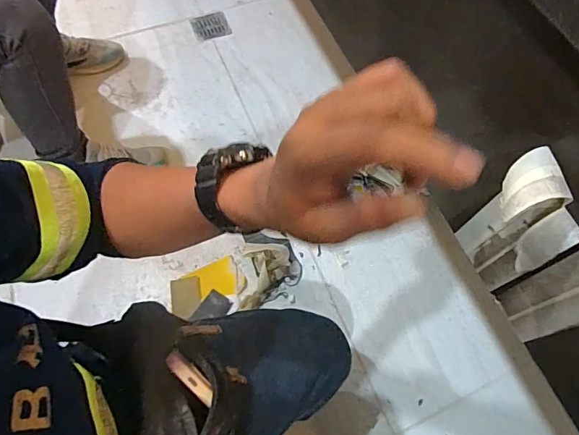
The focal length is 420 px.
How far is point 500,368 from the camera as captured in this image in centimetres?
84.1

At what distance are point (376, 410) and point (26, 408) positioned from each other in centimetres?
69.3

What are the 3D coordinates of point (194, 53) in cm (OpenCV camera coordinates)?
(-26.8, -47.3, 120.8)

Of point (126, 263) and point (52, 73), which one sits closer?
point (52, 73)

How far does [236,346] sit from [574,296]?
18.13 inches

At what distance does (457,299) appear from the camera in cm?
89.1

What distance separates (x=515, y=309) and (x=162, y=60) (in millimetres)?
1171

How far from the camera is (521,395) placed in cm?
80.9

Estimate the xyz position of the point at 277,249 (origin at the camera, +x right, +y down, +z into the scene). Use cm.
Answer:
(-2.1, 6.4, 88.2)

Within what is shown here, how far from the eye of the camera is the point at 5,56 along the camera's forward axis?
0.668 metres

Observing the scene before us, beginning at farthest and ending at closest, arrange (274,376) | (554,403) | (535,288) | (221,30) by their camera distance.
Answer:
(221,30) > (554,403) > (274,376) > (535,288)

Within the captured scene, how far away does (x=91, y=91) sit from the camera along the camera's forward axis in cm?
113.2

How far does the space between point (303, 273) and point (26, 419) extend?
702mm

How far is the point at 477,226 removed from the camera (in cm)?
28.3

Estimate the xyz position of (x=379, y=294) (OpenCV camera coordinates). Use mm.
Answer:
(202, 167, 925)

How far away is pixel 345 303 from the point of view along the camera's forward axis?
0.921 m

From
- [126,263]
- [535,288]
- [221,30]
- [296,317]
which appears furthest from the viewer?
[221,30]

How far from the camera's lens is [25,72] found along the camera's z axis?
69.1cm

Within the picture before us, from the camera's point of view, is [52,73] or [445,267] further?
[445,267]

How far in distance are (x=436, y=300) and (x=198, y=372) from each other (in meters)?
0.644

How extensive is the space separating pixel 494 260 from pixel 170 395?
0.287 metres

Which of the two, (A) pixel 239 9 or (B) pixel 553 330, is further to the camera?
(A) pixel 239 9

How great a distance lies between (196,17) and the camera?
49.73 inches
